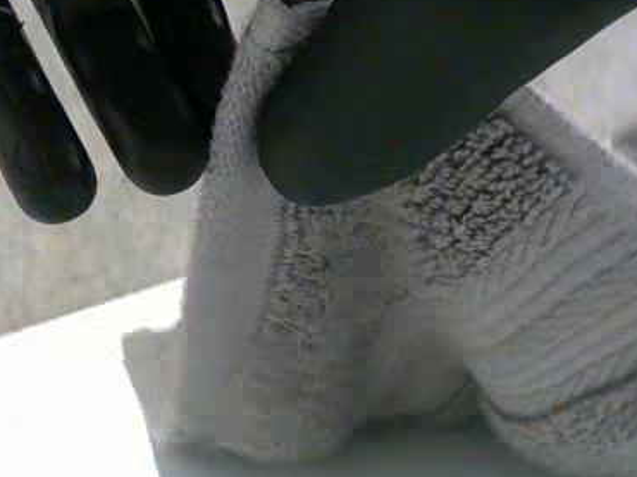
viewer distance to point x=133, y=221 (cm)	58
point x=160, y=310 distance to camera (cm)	55
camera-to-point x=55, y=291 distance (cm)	57
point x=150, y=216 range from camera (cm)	59
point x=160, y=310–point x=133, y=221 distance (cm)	9
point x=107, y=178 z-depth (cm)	57
